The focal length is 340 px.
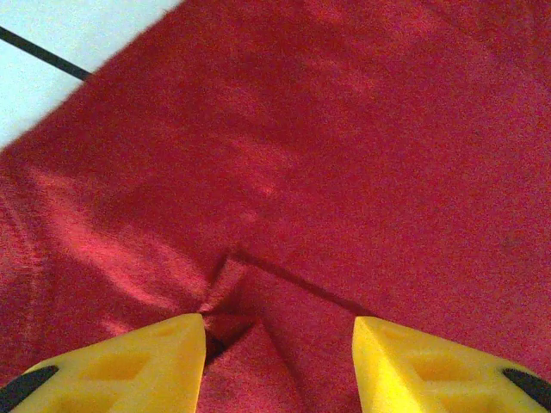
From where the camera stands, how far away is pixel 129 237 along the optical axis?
0.431 feet

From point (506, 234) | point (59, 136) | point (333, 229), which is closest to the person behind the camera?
point (59, 136)

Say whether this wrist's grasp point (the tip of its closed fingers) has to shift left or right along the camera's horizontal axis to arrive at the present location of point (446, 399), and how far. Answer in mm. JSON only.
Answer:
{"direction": "right", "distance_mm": 28}

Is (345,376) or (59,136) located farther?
(345,376)

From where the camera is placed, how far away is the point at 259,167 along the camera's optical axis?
141 mm

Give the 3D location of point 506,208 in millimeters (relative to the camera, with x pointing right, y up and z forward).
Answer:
(119, 0, 173)

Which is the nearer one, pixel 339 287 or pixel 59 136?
pixel 59 136

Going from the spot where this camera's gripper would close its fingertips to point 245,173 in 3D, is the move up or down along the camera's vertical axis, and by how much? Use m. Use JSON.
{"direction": "up", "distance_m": 0.049}

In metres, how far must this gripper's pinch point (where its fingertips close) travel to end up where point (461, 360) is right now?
0.045

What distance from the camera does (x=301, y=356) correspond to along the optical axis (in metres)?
0.153

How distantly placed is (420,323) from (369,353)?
0.103 m

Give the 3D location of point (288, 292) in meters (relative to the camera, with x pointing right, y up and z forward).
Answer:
(0.007, -0.037, 0.149)

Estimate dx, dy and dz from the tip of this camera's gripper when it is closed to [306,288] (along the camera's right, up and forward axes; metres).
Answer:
(0.013, -0.001, 0.057)

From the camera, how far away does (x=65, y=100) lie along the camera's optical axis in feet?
0.405

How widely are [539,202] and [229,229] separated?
0.162 metres

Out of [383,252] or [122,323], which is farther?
[383,252]

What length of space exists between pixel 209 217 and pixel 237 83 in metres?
0.055

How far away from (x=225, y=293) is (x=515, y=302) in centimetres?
15.4

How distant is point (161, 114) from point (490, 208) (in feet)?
0.530

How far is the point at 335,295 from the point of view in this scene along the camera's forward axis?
0.154 m

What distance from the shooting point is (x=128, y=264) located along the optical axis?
0.133m

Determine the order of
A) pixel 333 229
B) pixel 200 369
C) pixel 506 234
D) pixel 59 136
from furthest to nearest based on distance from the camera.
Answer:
pixel 506 234, pixel 333 229, pixel 59 136, pixel 200 369

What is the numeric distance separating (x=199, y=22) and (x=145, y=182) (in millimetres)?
65

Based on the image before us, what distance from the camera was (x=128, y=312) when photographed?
0.134 metres

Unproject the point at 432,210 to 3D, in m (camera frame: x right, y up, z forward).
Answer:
(0.076, -0.001, 0.162)

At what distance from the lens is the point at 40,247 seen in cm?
12.5

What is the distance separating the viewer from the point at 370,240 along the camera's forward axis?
15.6 centimetres
